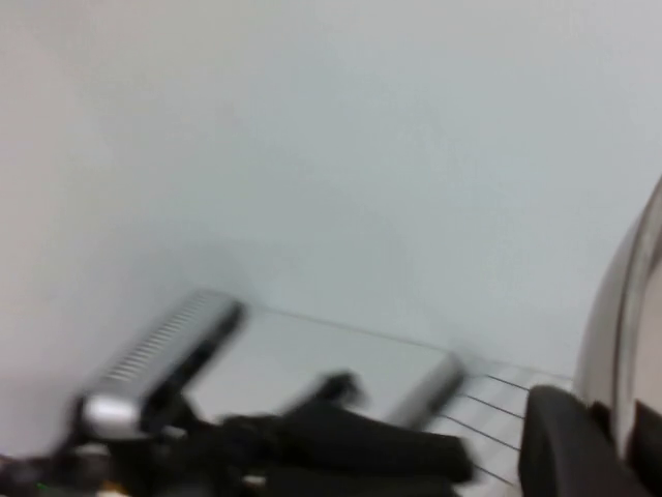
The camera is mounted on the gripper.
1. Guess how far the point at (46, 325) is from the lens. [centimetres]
121.0 cm
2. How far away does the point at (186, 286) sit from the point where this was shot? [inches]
53.2 in
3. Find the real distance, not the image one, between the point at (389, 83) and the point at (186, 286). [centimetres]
84.1 cm
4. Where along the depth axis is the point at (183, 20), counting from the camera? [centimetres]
79.4 cm
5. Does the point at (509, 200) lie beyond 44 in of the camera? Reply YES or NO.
NO
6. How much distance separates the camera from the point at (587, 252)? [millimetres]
596 mm
